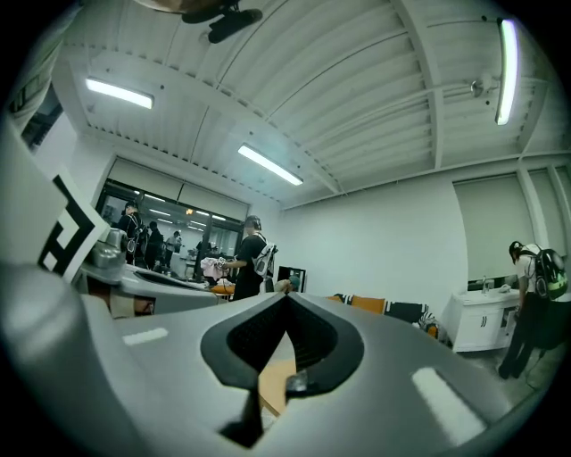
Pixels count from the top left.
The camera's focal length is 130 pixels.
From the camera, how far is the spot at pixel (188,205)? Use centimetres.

257.2 centimetres.

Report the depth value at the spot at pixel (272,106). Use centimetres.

123.8 centimetres.

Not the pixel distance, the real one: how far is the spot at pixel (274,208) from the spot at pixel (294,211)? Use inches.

24.2 inches.

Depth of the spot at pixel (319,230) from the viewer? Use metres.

2.913 metres.

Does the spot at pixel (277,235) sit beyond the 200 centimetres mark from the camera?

Yes.

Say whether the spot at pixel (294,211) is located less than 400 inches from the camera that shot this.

Yes.

